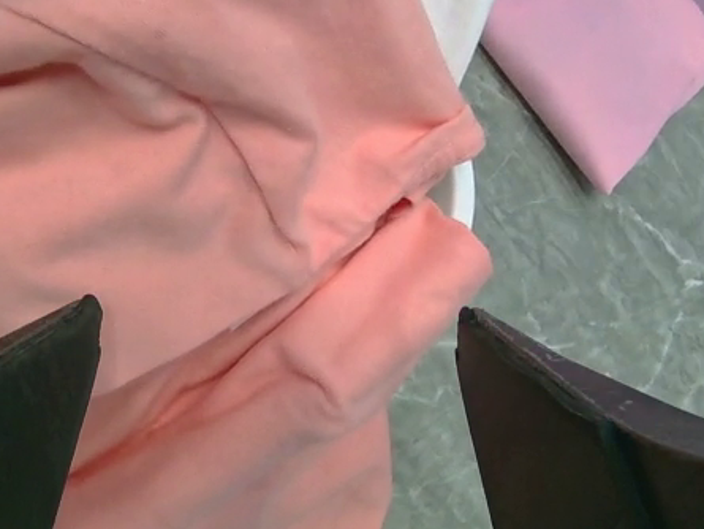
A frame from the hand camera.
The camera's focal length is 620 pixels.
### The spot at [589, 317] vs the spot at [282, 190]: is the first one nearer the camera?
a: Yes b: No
b: No

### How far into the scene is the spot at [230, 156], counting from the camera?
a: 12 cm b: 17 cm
b: 17 cm

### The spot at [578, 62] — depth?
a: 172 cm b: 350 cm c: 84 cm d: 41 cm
d: 41 cm

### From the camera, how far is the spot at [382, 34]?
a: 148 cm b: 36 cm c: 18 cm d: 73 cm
c: 18 cm

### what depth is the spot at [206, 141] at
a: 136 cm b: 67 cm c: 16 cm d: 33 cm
c: 16 cm

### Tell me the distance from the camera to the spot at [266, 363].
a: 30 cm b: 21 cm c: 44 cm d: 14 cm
b: 21 cm

